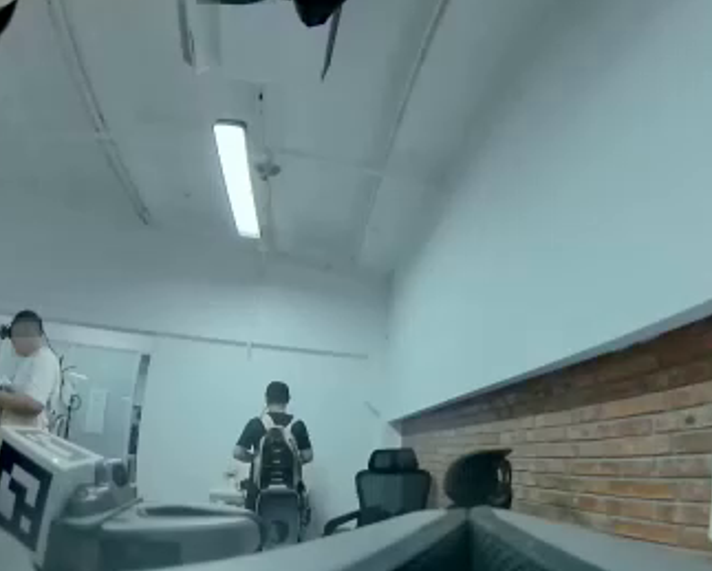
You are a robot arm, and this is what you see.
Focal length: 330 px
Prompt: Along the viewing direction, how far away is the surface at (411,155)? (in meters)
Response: 2.355 m

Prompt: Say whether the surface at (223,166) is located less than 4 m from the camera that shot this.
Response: yes

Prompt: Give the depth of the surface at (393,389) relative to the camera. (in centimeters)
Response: 295.5 cm

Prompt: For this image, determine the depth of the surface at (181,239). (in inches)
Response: 149.4 in

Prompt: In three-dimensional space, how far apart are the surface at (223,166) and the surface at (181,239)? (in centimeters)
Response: 176.5 cm

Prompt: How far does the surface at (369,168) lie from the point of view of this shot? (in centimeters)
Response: 255.7 cm

